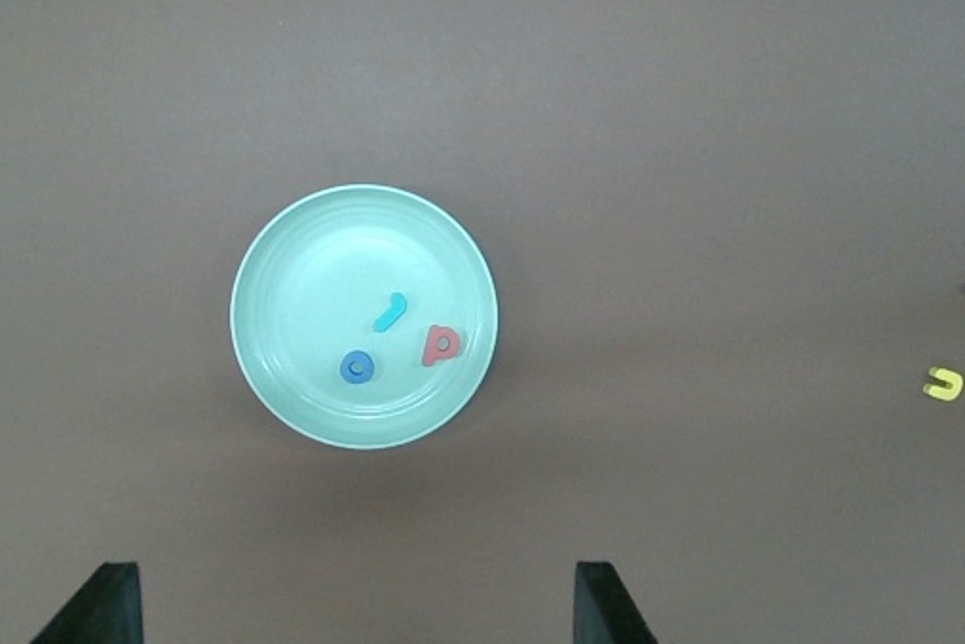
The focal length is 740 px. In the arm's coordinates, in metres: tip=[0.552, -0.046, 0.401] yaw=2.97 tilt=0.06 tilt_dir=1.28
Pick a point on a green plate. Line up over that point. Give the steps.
Green plate: at (297, 276)
Where the gripper would land: (397, 303)
Gap right in the image ≈ -0.076 m
Gap up in the image ≈ 0.022 m
Image right, in the arm's axes = (cos(yaw), sin(yaw)) = (cos(2.97), sin(2.97)) = (-0.985, 0.171)
Image up, in the arm's axes = (-sin(yaw), cos(yaw)) = (-0.171, -0.985)
Move = gap right × image right + gap up × image up = -0.076 × (-0.985, 0.171) + 0.022 × (-0.171, -0.985) = (0.071, -0.035) m
Goal = tip + move = (0.552, -0.046) + (0.071, -0.035) = (0.623, -0.081) m
Distance to move = √(0.071² + (-0.035)²) = 0.079 m
Lined up to begin with (within 0.02 m)? 0.079 ≥ 0.02, so no
